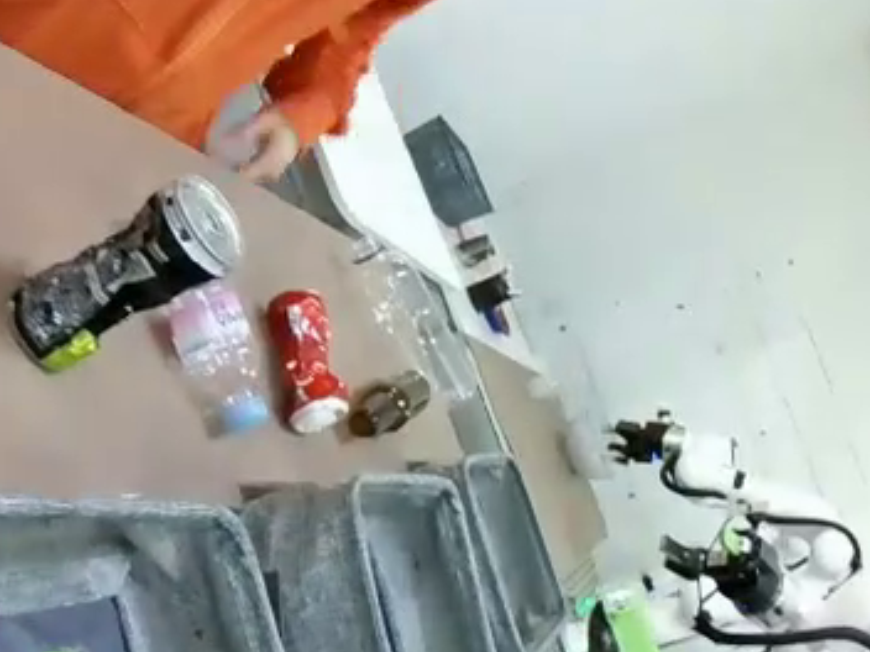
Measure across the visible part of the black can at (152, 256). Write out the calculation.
Physical span: about 13.5 cm
Edges: (18, 336), (231, 209)
Span in pixels = sqrt((231 - 18)^2 + (336 - 209)^2) = 248 px
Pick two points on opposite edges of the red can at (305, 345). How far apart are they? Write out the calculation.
Physical span: about 12.5 cm
Edges: (295, 293), (321, 429)
Span in pixels = sqrt((321 - 295)^2 + (429 - 293)^2) = 138 px
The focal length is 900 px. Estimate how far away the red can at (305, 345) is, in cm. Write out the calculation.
Depth = focal length * physical span / span in pixels = 900 * 12.5 / 138 = 81.5 cm
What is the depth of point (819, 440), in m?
3.078
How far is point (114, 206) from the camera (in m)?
0.633
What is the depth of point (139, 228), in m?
0.443
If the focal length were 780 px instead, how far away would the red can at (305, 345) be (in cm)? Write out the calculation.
Depth = focal length * physical span / span in pixels = 780 * 12.5 / 138 = 70.7 cm
